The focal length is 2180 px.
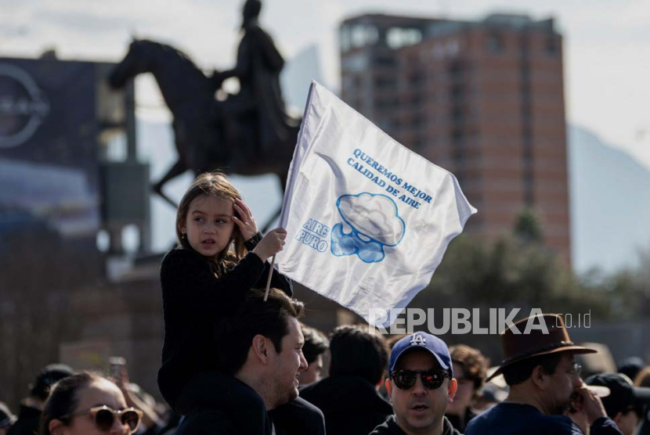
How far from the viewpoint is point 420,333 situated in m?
8.52

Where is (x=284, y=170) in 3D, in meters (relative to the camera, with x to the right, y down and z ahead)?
(-0.57, -0.66, 30.98)

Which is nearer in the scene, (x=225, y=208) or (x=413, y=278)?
(x=225, y=208)

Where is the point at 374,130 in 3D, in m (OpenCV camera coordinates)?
(0.20, -0.35, 8.69)

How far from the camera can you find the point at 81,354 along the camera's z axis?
83.5ft

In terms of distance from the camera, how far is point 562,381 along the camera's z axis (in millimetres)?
8703

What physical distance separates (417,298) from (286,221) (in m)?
26.6

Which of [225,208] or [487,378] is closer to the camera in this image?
[225,208]

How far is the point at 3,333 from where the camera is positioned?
208 ft

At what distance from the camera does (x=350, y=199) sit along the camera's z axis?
8645 mm

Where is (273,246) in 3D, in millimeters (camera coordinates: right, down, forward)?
(-170, 95, 7229)

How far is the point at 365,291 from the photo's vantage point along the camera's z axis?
8.72m

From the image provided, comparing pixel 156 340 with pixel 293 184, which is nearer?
pixel 293 184

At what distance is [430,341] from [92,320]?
2350 centimetres

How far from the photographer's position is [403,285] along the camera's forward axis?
28.8ft

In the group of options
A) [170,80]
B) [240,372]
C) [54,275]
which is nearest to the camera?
[240,372]

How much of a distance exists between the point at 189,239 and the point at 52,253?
2784 inches

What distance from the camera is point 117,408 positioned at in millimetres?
7642

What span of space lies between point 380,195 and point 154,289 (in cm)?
2130

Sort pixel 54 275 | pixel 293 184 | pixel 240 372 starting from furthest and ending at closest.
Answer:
pixel 54 275
pixel 293 184
pixel 240 372

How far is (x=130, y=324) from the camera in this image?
29975 mm

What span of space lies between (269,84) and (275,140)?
102 centimetres

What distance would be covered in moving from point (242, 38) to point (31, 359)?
110 feet
